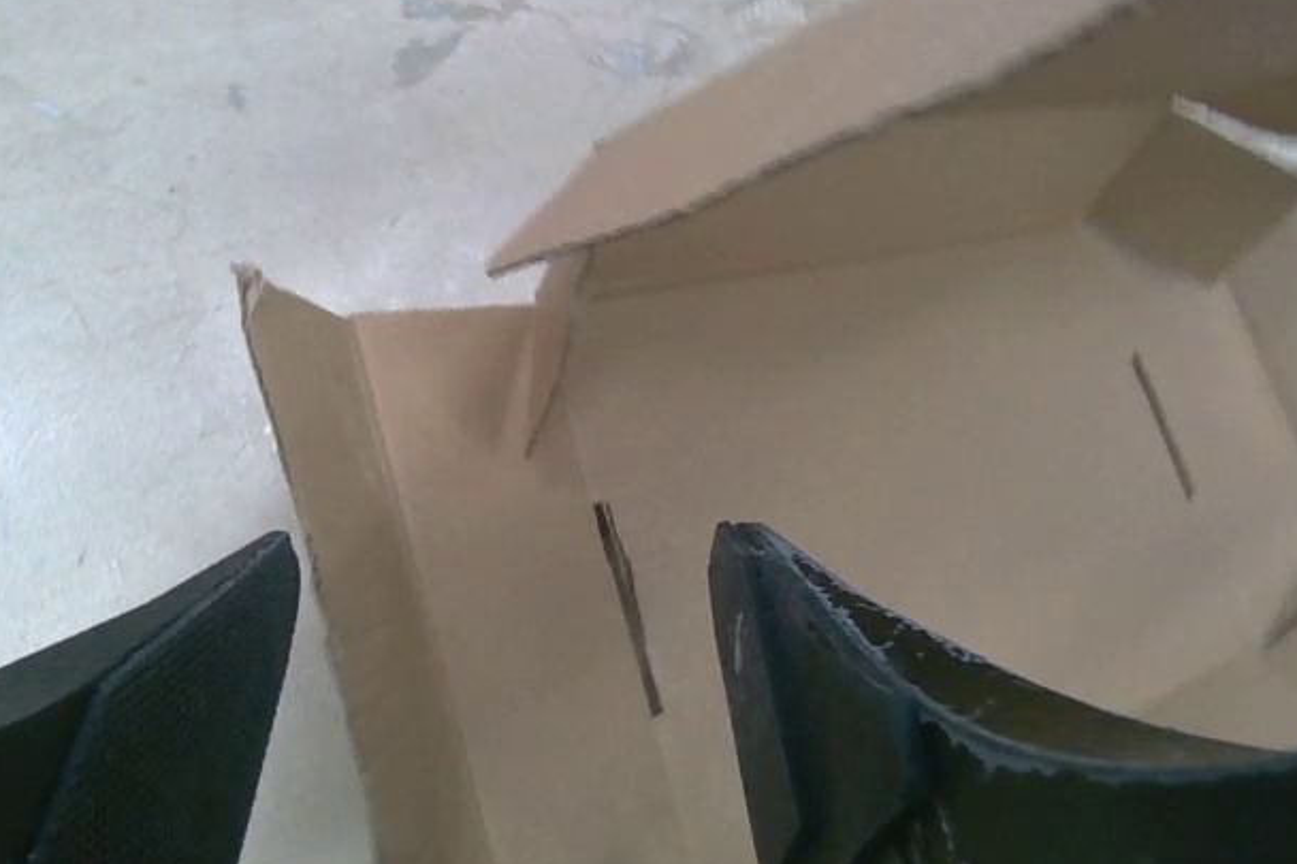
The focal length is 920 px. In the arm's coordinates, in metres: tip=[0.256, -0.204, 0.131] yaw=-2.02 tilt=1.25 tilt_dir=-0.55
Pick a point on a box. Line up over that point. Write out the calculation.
Box: pixel (956, 325)
Spot straight below the gripper: (431, 613)
Error right in the image: about 0.194 m
Error up in the image: about 0.117 m
Image right, in the arm's axes = (cos(yaw), sin(yaw)) = (cos(-2.02), sin(-2.02)) = (-0.434, -0.901)
Image up, in the arm's axes = (-sin(yaw), cos(yaw)) = (0.901, -0.434)
Move = error right * image right + error up * image up = 0.194 * (-0.434, -0.901) + 0.117 * (0.901, -0.434) = (0.021, -0.226) m
New position = tip + move = (0.256, -0.204) + (0.021, -0.226) = (0.277, -0.430) m
Length of the move = sqrt(0.021^2 + (-0.226)^2) = 0.227 m
Lined up before moving (within 0.02 m)? 0.227 >= 0.02, so no
